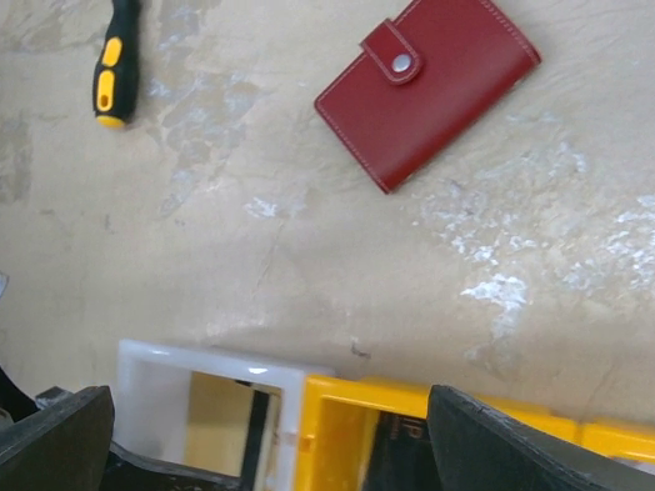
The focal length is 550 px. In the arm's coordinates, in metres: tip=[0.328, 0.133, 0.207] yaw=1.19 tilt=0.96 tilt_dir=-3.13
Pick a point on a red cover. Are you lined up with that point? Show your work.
Red cover: pixel (445, 56)
Where the gripper would land if it went straight down: (428, 366)
Error right in the picture ~ 0.019 m
Error up in the picture ~ 0.167 m
Picture right, in the arm's axes = (cos(yaw), sin(yaw)) = (cos(1.19), sin(1.19)) = (0.372, 0.928)
Picture up, in the arm's axes = (-sin(yaw), cos(yaw)) = (-0.928, 0.372)
Move = error right * picture right + error up * picture up = 0.019 * (0.372, 0.928) + 0.167 * (-0.928, 0.372) = (-0.148, 0.080) m
Target = tip + move = (0.328, 0.133) + (-0.148, 0.080) = (0.180, 0.213) m
Distance to move = sqrt((-0.148)**2 + 0.080**2) = 0.168 m
Lined up (within 0.02 m)? 0.168 >= 0.02, so no
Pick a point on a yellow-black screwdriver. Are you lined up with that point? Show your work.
Yellow-black screwdriver: pixel (118, 61)
Where the gripper would land if it went straight down: (428, 366)
Error right in the picture ~ -0.211 m
Error up in the picture ~ 0.217 m
Picture right, in the arm's axes = (cos(yaw), sin(yaw)) = (cos(1.19), sin(1.19)) = (0.372, 0.928)
Picture up, in the arm's axes = (-sin(yaw), cos(yaw)) = (-0.928, 0.372)
Move = error right * picture right + error up * picture up = -0.211 * (0.372, 0.928) + 0.217 * (-0.928, 0.372) = (-0.280, -0.115) m
Target = tip + move = (0.328, 0.133) + (-0.280, -0.115) = (0.048, 0.018) m
Distance to move = sqrt((-0.280)**2 + (-0.115)**2) = 0.303 m
Lined up (within 0.02 m)? 0.303 >= 0.02, so no
